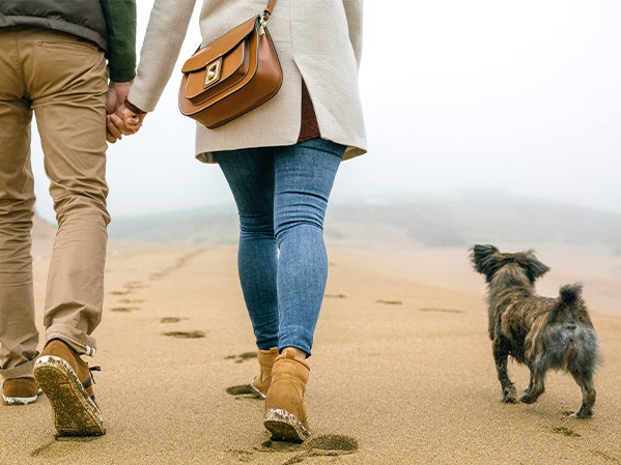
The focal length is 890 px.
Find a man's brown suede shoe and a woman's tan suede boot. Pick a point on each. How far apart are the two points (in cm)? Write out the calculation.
Man's brown suede shoe: at (68, 390), depth: about 199.7 cm
Woman's tan suede boot: at (287, 400), depth: about 199.8 cm
Difference in the image plane: about 48.9 cm
Depth difference = 199.8 - 199.7 = 0.1 cm
Total distance = sqrt(difference in the image plane^2 + depth difference^2) = sqrt(48.9^2 + 0.1^2) = 48.9 cm
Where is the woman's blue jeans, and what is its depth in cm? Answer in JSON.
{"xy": [282, 235], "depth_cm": 218.2}
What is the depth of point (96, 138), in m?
2.240
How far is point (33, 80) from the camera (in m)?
2.180
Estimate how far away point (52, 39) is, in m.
2.142
